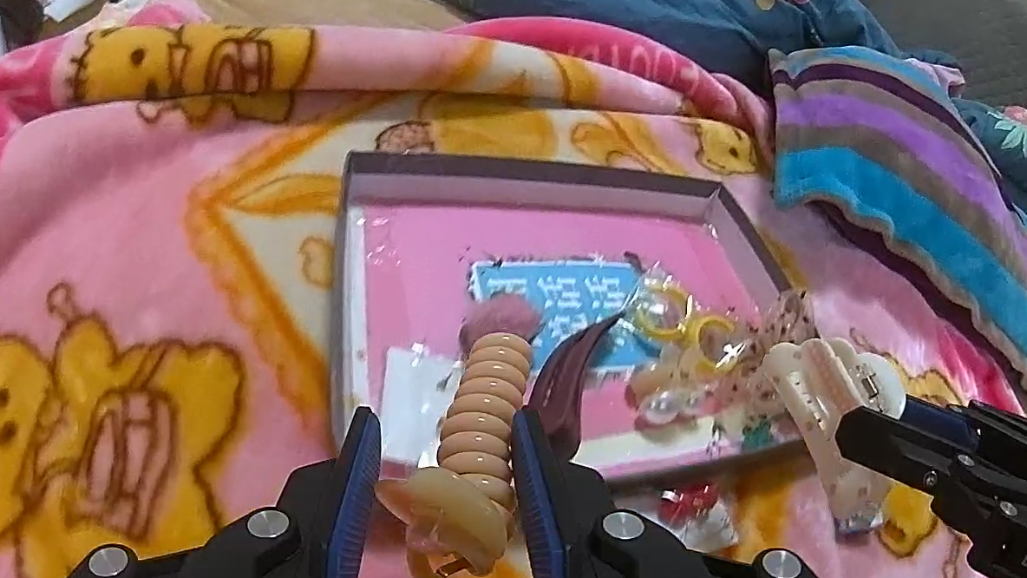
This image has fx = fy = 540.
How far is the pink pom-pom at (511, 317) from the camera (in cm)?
29.0
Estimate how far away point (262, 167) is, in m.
0.38
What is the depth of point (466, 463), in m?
0.12
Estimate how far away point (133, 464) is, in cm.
21.9
